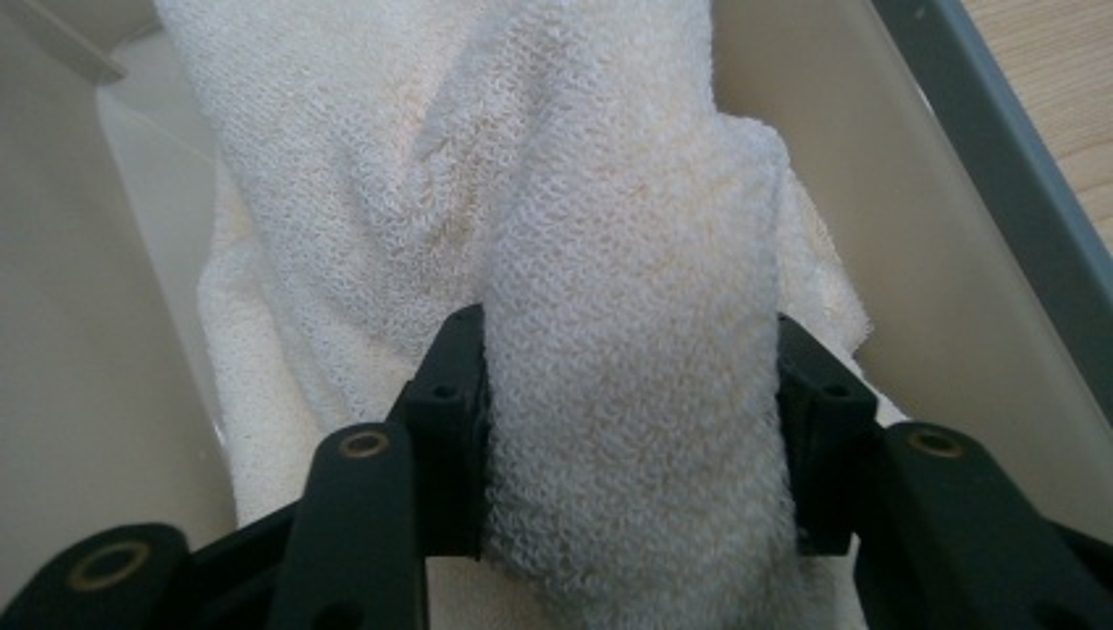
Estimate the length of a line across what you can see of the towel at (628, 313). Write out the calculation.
Physical size ≈ 16.5 cm
Opposite edges: (203, 313), (862, 313)
Size in pixels = 862 - 203 = 659 px
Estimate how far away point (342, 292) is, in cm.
10.5
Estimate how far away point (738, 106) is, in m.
0.16
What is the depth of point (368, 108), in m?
0.10
